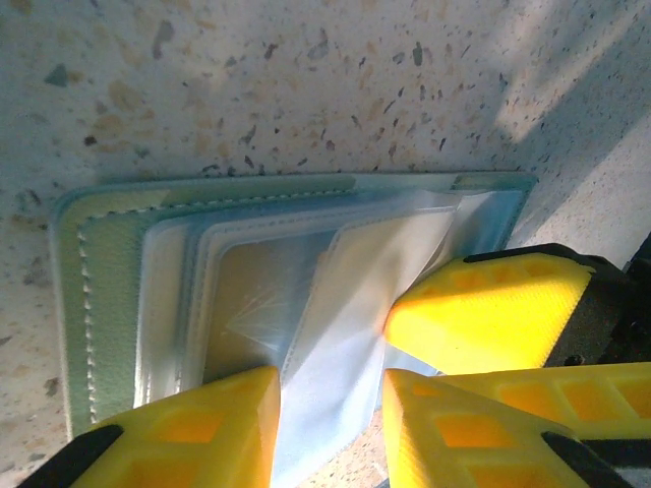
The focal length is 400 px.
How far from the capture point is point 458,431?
0.070 metres

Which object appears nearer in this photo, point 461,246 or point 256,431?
point 256,431

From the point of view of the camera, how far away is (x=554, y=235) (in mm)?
229

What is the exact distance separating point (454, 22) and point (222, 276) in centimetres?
7.4

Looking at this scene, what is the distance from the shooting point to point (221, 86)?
62 mm

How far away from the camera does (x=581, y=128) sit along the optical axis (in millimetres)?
169

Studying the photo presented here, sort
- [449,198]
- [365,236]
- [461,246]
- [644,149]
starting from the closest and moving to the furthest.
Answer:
[365,236]
[449,198]
[461,246]
[644,149]

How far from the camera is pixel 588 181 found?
217 mm

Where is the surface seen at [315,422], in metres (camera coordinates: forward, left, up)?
(0.133, 0.003, -0.060)

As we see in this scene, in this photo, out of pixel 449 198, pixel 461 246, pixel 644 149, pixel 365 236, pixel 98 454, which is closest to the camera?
pixel 98 454

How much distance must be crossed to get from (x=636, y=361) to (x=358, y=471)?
6.11 inches

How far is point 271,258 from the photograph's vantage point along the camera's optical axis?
0.264 ft

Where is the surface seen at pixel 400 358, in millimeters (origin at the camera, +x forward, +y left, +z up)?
(151, -29, -44)

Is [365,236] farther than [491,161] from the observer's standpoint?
No

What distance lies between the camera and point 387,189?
0.330 feet

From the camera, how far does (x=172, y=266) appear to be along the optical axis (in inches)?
2.70

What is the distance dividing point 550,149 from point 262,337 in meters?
0.139

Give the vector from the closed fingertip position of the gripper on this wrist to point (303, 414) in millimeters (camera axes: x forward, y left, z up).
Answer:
(30, 8, -19)

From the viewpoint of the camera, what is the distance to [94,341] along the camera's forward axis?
69 mm

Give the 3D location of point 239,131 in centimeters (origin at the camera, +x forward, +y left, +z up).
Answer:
(6.8, 1.5, 1.9)

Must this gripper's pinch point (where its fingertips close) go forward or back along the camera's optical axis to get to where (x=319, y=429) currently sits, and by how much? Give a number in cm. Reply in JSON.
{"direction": "forward", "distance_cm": 4.5}

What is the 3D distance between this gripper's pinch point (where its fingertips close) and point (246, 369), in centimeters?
2.0

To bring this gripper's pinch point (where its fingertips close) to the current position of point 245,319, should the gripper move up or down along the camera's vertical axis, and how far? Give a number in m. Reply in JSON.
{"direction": "up", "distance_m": 0.018}

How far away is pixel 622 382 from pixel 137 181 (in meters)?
0.104

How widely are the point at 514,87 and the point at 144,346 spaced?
0.394 ft

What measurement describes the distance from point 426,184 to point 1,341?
3.84 inches
